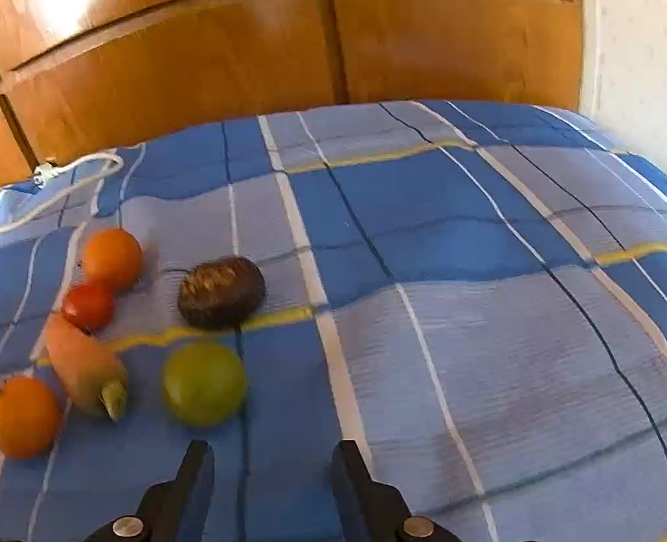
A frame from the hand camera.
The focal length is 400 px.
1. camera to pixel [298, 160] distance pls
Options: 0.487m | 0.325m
0.325m
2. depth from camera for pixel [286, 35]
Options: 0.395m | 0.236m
0.395m
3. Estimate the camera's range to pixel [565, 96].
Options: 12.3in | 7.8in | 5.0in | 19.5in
19.5in
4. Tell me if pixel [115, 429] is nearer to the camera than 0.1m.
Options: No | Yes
No
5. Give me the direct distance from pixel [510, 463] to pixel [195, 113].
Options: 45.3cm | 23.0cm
45.3cm
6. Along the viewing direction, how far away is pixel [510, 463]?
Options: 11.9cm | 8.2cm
11.9cm
